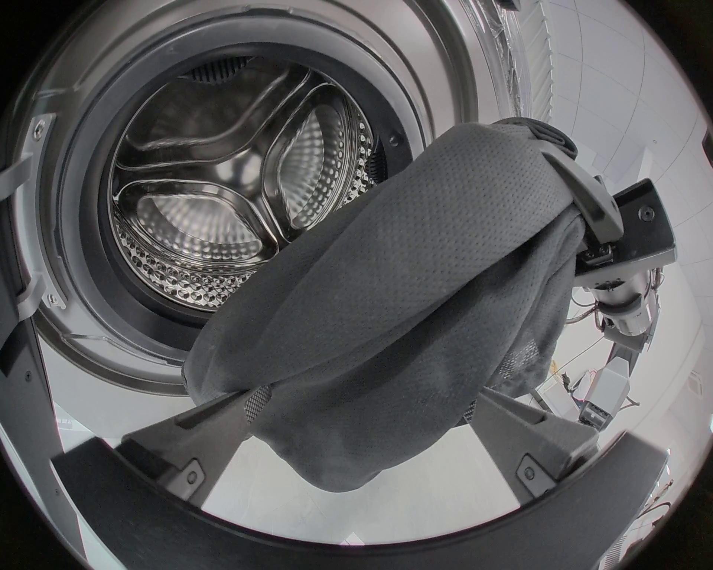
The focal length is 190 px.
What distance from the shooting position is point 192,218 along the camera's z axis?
0.31m

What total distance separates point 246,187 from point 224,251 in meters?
0.17

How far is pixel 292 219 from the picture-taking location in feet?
1.48

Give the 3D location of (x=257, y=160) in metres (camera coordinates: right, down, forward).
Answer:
(-0.182, -0.230, 0.296)

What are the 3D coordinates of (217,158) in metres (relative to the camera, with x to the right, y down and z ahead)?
(-0.239, -0.218, 0.252)

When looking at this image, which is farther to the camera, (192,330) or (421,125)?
(192,330)

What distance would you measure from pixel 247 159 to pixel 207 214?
14.3 centimetres

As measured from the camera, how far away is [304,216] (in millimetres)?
474

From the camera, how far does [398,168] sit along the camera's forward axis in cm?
17.3

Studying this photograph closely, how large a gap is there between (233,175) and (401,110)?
0.33 m

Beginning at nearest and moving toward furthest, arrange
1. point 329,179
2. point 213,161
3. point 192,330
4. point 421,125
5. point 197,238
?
point 421,125
point 192,330
point 213,161
point 197,238
point 329,179

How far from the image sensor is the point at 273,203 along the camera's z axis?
0.38m

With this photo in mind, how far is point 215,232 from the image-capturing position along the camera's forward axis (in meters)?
0.36

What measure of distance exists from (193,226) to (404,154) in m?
0.42

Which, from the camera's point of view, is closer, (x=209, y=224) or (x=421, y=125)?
(x=421, y=125)

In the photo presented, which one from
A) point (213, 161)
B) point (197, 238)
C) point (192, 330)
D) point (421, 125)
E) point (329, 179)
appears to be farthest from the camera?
point (329, 179)

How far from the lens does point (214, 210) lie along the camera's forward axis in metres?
0.33

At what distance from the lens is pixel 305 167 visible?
1.261ft

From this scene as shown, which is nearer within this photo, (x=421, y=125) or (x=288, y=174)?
(x=421, y=125)

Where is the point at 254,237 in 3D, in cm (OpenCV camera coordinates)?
(-24.4, -11.3, 42.5)

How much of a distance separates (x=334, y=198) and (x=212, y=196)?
0.29m

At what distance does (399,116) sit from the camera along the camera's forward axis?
0.353 feet

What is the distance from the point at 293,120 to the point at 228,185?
0.572 ft
